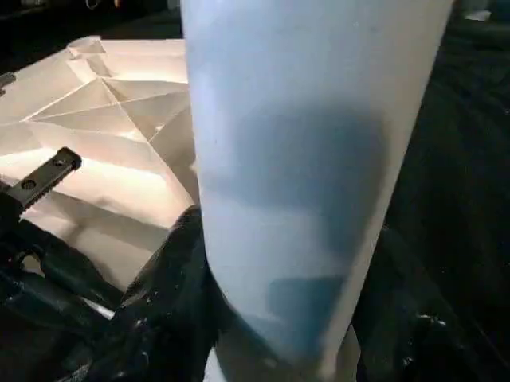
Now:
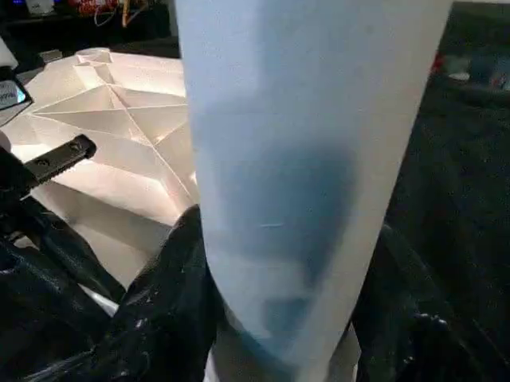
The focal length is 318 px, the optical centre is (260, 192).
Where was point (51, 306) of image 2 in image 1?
[60, 326]
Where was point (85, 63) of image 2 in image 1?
[77, 56]
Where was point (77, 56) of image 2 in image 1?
[68, 49]
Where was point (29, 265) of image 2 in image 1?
[31, 290]
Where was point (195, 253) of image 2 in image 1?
on the gripper
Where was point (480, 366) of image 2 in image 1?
on the gripper
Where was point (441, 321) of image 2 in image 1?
on the gripper
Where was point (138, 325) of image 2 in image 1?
on the gripper
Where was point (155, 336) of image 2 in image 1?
on the gripper
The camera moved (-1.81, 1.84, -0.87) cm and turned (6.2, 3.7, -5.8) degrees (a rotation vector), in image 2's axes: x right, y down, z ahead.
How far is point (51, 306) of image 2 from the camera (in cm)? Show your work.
Match in image 1: (60, 326)
Lens distortion: too large to triangulate
Depth by eye ≈ 16.0 cm
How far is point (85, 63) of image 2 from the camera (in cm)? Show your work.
Match in image 1: (77, 56)
Lens distortion: small
Without the rotation = (77, 56) rotated by (-6.2, -3.7, 5.8) degrees = (70, 72)
Shift in x = 70 − 85 = -15 px
Pixels from centre = 70 − 260 = -190 px
Depth = (focal length × move right − pixels from centre × move ahead) ÷ shift = (318 × (-1.81) − (-190) × (-0.87)) ÷ (-15) = (-575.58 − 165.3) ÷ (-15) = -740.88 ÷ (-15) = 49.4 cm
